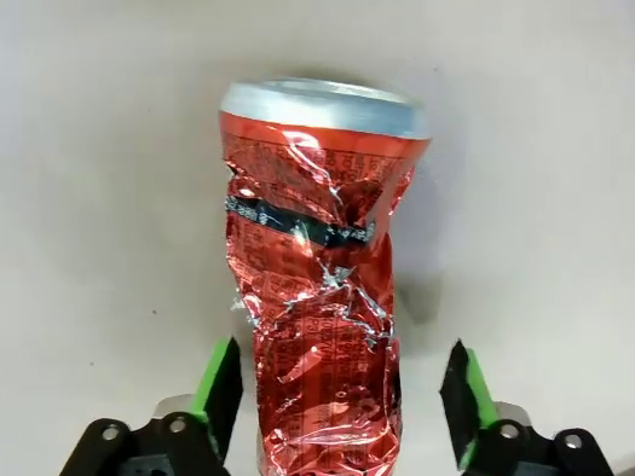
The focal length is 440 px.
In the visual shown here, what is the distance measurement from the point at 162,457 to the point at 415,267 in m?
0.100

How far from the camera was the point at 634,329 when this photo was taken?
0.176 metres

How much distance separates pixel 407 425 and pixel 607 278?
0.111 metres

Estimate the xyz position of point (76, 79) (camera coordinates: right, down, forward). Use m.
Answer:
(-0.071, -0.048, 0.111)

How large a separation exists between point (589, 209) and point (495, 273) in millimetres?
46

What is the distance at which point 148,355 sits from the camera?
152 millimetres

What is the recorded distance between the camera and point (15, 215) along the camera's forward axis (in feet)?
0.410

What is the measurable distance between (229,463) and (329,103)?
16.5cm

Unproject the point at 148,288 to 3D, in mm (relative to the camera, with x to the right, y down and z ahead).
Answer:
(-57, 17, 141)

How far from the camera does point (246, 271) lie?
105 millimetres

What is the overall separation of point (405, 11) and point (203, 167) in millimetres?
75

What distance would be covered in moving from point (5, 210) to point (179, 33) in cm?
8.4

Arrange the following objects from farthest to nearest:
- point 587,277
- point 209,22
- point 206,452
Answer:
point 587,277
point 209,22
point 206,452

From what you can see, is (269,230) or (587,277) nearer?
(269,230)

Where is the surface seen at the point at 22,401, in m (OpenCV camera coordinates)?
(-0.134, 0.073, 0.157)

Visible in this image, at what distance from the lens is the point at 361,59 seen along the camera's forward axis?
11.9cm

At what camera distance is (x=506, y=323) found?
0.163 meters

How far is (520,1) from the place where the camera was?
0.115m

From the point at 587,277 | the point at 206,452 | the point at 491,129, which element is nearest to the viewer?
the point at 206,452

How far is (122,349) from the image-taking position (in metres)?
0.150

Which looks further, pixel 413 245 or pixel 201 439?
pixel 413 245

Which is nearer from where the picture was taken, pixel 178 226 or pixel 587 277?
pixel 178 226

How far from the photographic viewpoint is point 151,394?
16.0 centimetres
